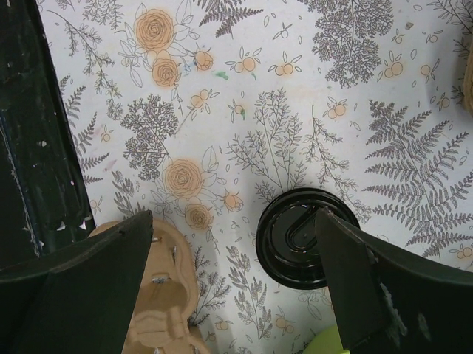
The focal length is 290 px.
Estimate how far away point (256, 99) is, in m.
0.275
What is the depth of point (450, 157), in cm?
26.0
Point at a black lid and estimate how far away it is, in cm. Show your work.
Pixel: (286, 237)
Edges: (276, 280), (326, 192)
Span in the image = √((326 − 276)² + (280 − 192)²) = 101 px
Actual span ≈ 8.9 cm
Depth = focal length × actual span / span in the image = 290 × 8.9 / 101 = 25.6 cm
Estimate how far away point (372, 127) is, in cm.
26.5
